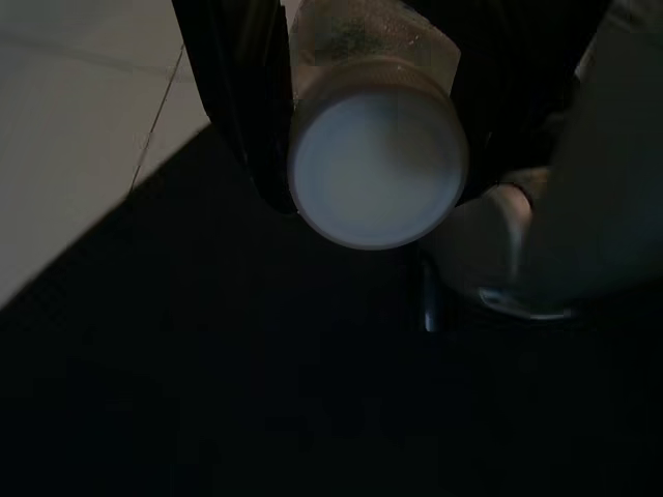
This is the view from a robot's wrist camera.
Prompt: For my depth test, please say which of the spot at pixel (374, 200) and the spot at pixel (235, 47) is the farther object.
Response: spot at pixel (374, 200)

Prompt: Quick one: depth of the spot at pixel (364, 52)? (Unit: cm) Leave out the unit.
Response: 9.7

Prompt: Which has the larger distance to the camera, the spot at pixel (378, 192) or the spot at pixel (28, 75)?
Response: spot at pixel (28, 75)

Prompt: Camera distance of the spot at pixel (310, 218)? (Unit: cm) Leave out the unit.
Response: 8.6

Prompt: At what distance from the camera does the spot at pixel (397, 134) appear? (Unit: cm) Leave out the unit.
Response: 7.7

